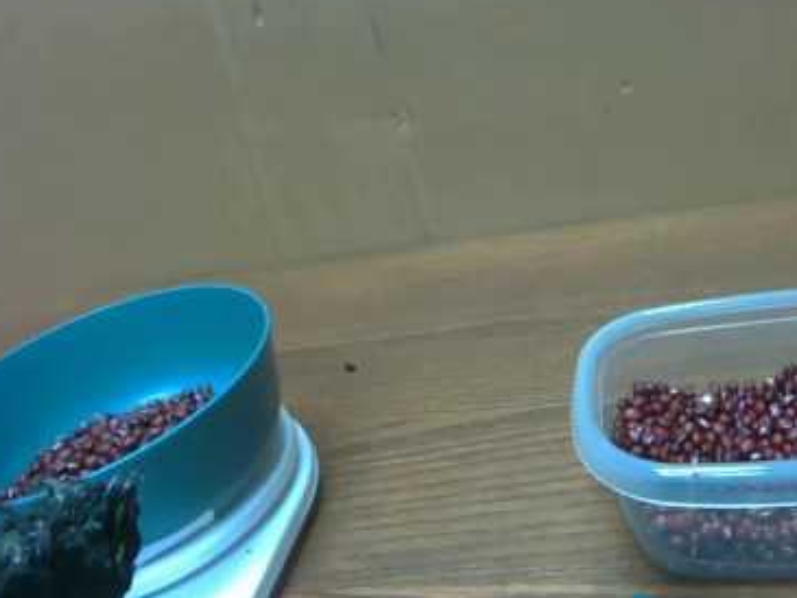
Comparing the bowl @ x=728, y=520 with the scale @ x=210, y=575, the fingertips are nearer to the bowl.
